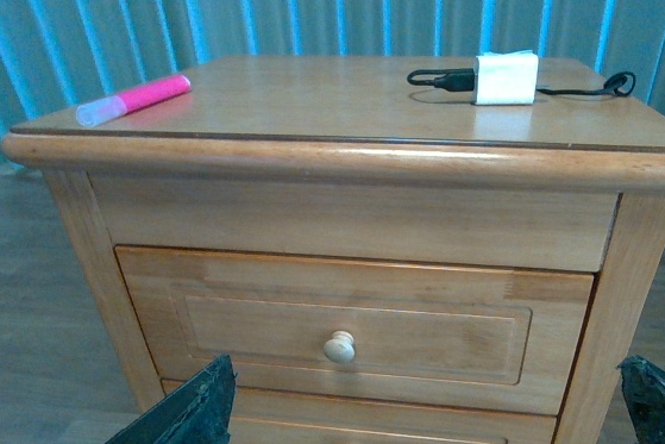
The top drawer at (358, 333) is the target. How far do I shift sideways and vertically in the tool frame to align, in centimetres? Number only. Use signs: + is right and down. -2.7, 17.8
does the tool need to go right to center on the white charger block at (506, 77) yes
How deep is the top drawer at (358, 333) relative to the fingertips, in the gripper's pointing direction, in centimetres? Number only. 23.3
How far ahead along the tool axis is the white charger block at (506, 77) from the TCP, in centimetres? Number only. 32.2
